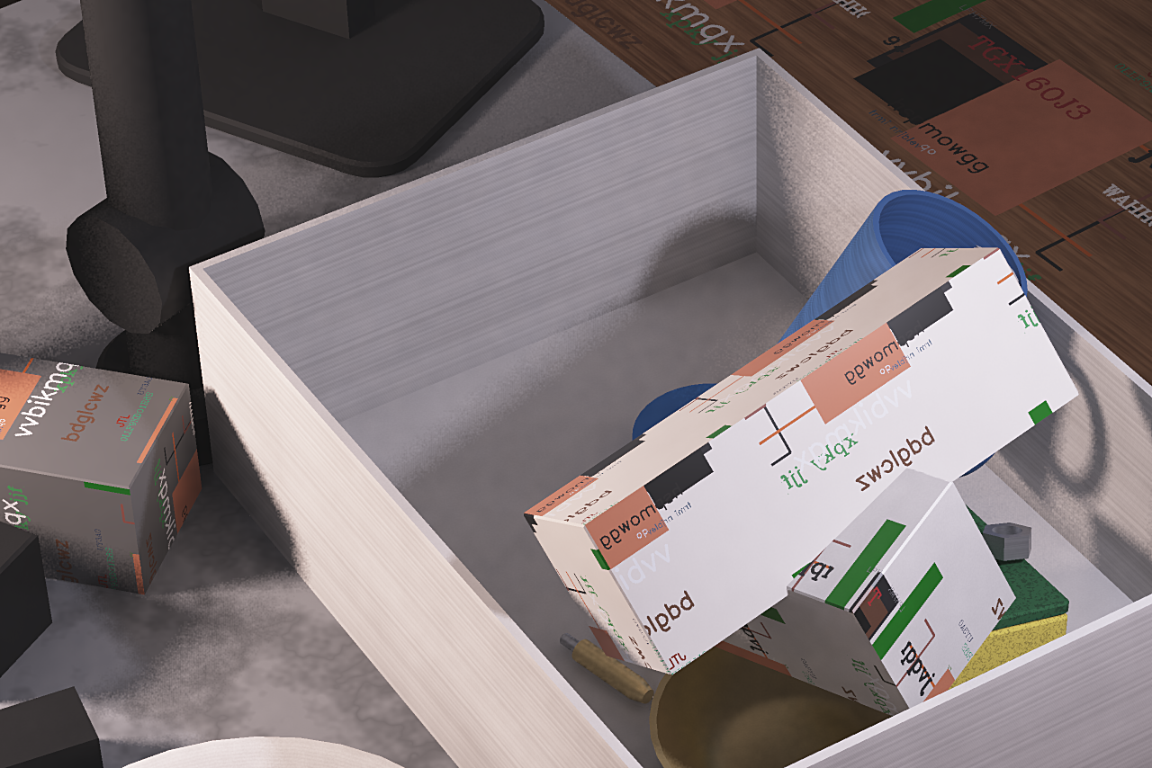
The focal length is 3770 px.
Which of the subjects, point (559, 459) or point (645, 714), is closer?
point (645, 714)

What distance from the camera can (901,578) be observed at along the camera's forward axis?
4.769 feet

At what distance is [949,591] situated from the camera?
1.48 meters

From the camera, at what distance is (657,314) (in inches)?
71.01

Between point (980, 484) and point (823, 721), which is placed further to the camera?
point (980, 484)

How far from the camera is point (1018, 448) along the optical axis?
5.514ft

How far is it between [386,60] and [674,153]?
24.6 centimetres

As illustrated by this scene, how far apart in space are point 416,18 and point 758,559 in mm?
612

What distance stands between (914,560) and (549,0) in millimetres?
1860

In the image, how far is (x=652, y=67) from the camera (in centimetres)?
318.4

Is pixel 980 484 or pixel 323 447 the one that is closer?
pixel 323 447

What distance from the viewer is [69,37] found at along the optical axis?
1.99 m

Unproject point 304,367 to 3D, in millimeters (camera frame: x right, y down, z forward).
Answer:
(-124, -8, 1718)

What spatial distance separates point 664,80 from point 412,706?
1621 millimetres

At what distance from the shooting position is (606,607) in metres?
1.47

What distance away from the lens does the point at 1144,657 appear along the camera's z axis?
148.9 centimetres

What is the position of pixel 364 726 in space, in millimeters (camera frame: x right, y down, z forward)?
(-90, 146, 1601)
